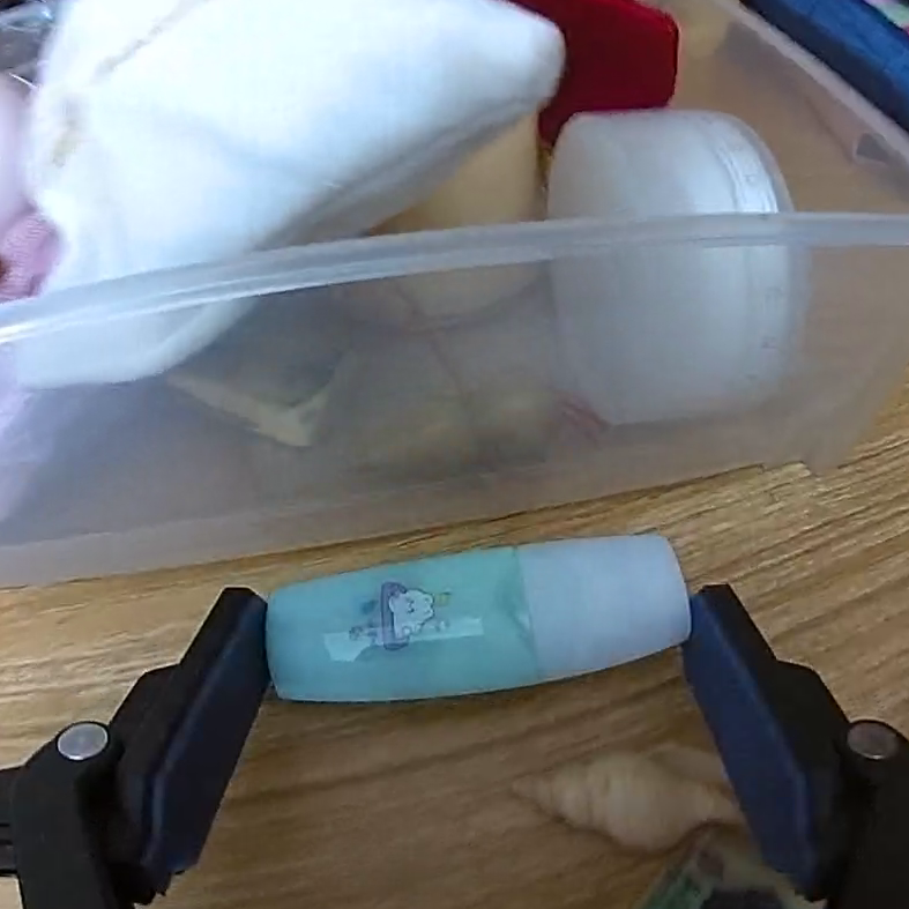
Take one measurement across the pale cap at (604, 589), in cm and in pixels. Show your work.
Physical size ≈ 2.2 cm
Edge pixels: (596, 539), (618, 664)
Size in the image = √((618 - 596)² + (664 - 539)²) = 127 px
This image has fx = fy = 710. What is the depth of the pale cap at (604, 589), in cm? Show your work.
Distance = focal length · physical size / size in the image = 710 · 2.2 / 127 = 12.3 cm
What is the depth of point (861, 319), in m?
0.116
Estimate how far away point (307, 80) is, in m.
0.092
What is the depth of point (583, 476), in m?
0.143
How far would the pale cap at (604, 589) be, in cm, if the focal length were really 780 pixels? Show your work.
Distance = focal length · physical size / size in the image = 780 · 2.2 / 127 = 13.5 cm
